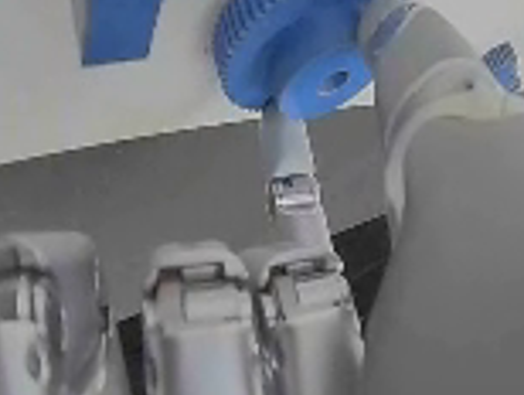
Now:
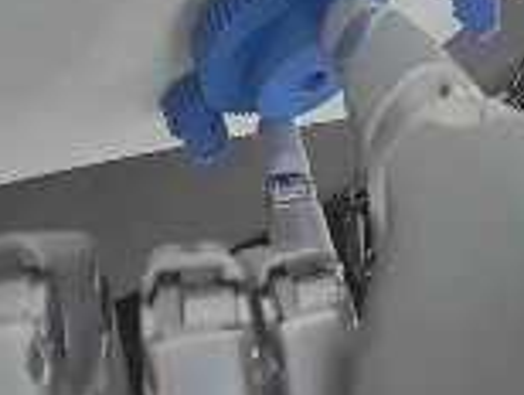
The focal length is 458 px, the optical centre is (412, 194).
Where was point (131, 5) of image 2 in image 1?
[509, 1]
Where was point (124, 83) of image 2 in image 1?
[478, 44]
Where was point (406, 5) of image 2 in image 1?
out of view
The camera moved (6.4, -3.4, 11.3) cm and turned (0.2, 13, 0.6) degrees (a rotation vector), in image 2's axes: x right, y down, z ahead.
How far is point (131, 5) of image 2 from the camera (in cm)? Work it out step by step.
Same point in image 1: (509, 1)
Lens distortion: too large to triangulate
Estimated depth: about 9.3 cm
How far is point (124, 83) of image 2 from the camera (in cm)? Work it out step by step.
Same point in image 1: (478, 44)
Lens distortion: too large to triangulate
Estimated depth: about 11.6 cm
